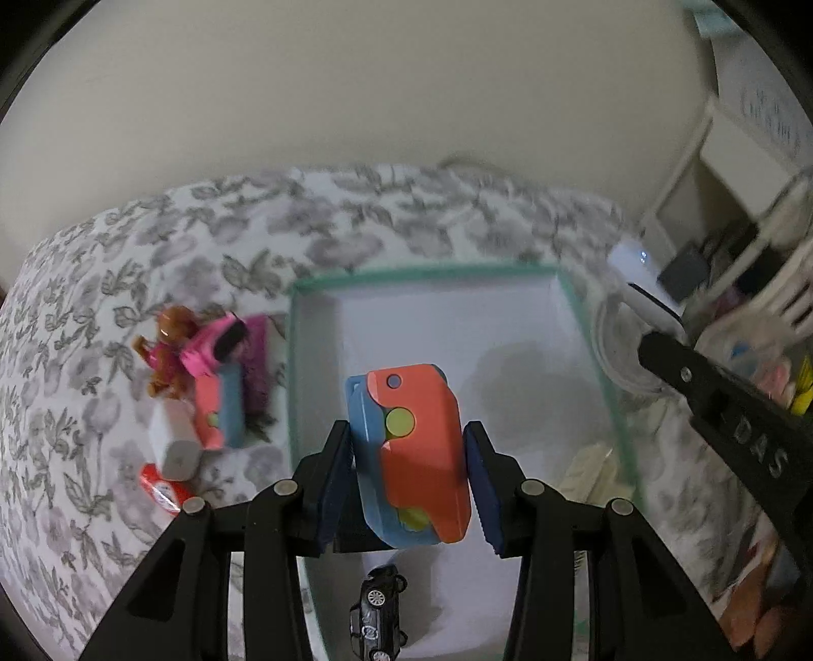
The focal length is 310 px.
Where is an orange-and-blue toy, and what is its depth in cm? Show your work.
Position in the image: (402, 412)
Endpoints: (355, 464), (463, 449)
Apparent span = √((463 - 355)² + (464 - 449)²) = 109 px
True span ≈ 3.9 cm
Distance from the camera = focal length × true span / apparent span = 310 × 3.9 / 109 = 11.1 cm
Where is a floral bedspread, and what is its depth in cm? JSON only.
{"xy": [216, 246], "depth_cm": 27.1}
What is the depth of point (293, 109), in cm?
29.0
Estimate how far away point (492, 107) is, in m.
0.297
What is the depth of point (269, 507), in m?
0.066
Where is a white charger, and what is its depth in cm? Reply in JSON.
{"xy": [176, 444], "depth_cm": 15.1}
